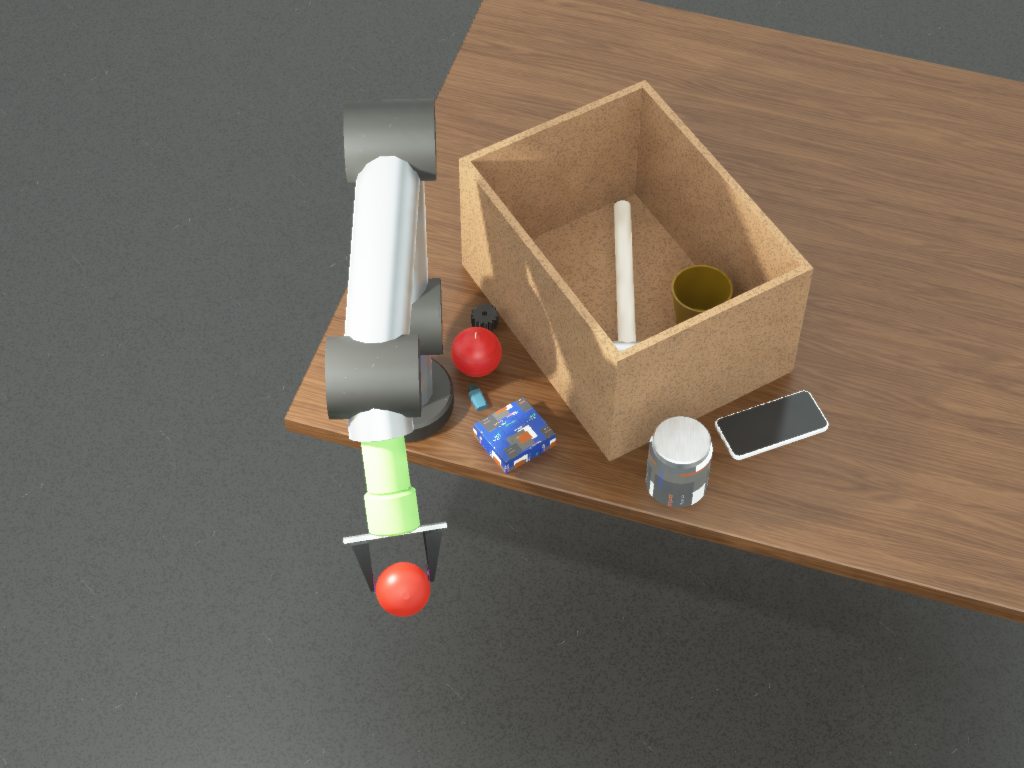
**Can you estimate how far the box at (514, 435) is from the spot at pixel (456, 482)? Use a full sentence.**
The Euclidean distance from the spot at pixel (456, 482) to the box at (514, 435) measures 0.77 m.

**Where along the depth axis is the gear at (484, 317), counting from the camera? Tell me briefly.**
The camera depth at the gear at (484, 317) is 2.65 m.

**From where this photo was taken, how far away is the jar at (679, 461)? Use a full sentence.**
The z-distance from the camera to the jar at (679, 461) is 2.40 m.

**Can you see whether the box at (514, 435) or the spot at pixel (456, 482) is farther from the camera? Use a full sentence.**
Looking at the box at (514, 435) and the spot at pixel (456, 482), the one further back is the spot at pixel (456, 482).

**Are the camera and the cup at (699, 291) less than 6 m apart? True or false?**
True

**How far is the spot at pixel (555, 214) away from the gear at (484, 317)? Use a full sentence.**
The segment joining the spot at pixel (555, 214) and the gear at (484, 317) has a length of 0.21 m.

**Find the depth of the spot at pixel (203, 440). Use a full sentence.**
The camera sees the spot at pixel (203, 440) at a depth of 3.33 m.

